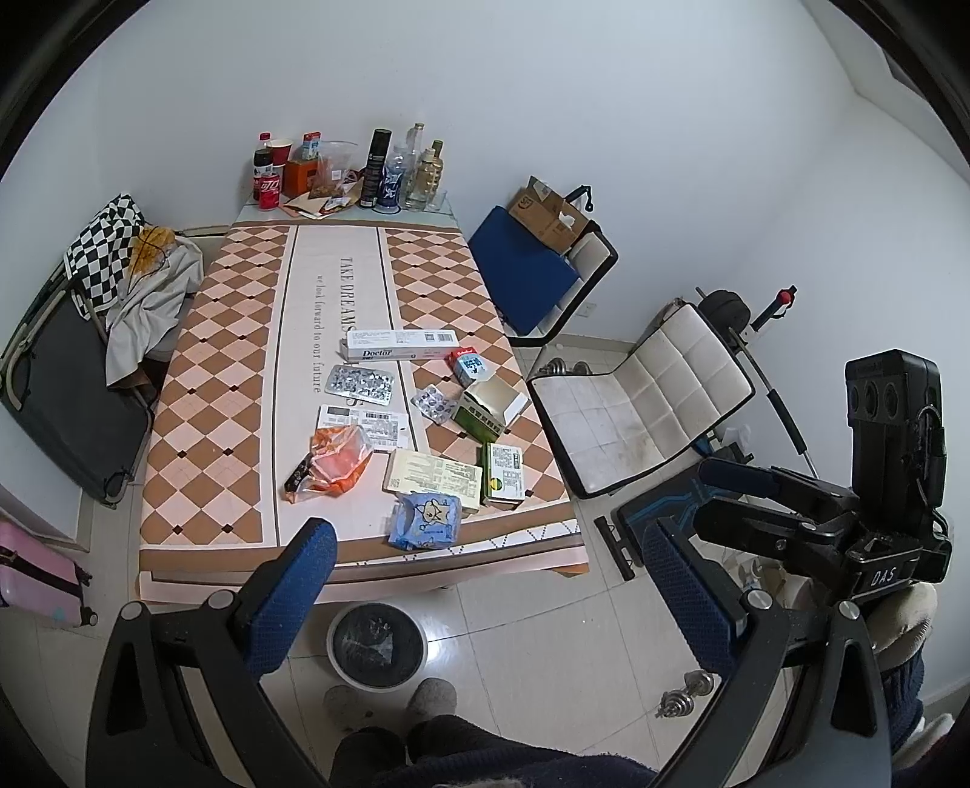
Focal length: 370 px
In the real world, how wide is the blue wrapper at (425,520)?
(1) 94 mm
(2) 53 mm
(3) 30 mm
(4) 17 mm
1
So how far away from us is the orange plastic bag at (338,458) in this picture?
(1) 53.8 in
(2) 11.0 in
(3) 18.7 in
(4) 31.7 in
3
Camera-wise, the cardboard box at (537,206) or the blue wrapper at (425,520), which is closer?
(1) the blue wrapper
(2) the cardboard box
1
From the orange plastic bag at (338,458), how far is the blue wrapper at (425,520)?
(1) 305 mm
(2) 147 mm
2
